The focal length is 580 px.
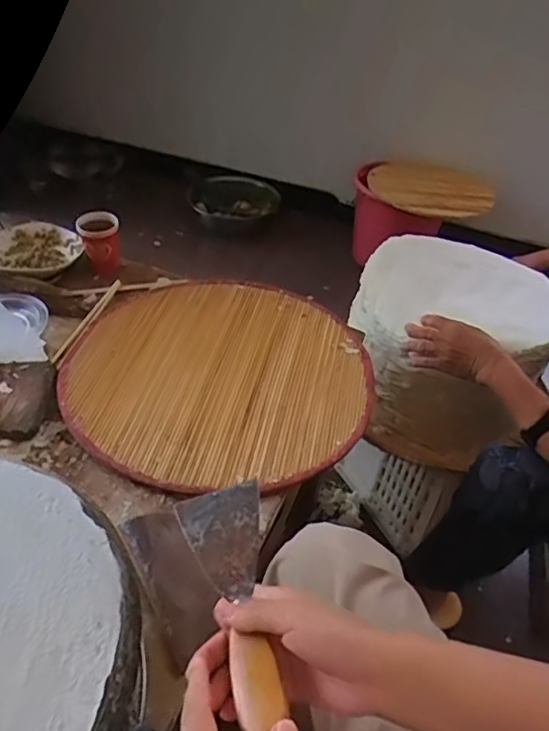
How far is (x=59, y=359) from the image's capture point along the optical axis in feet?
2.80

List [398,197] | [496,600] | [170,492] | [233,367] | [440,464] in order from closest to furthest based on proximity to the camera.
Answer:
1. [170,492]
2. [233,367]
3. [440,464]
4. [496,600]
5. [398,197]

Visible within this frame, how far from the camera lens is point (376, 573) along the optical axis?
554 mm

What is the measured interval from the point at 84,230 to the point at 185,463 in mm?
510

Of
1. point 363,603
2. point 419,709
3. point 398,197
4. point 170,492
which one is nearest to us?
point 419,709

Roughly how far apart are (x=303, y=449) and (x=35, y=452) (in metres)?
0.34

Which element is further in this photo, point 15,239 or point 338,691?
point 15,239

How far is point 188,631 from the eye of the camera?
0.56 m

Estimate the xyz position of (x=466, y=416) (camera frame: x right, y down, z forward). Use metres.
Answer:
(0.326, 0.087, 0.985)

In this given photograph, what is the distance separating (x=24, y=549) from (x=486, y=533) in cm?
56.2

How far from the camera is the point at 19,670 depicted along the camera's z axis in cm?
39.4

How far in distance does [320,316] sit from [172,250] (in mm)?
1422

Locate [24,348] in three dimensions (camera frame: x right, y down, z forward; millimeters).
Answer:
(-388, -27, 896)

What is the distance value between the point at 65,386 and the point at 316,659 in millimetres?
566

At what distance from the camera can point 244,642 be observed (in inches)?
14.06

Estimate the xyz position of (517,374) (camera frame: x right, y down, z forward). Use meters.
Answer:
(0.342, 0.013, 0.814)

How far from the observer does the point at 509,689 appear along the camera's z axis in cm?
33.5

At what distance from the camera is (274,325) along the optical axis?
950mm

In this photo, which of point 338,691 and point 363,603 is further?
point 363,603

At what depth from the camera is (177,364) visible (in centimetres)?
86.4

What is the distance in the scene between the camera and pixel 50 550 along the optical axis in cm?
46.7

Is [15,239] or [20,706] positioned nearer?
[20,706]

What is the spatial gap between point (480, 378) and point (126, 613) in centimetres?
60.3
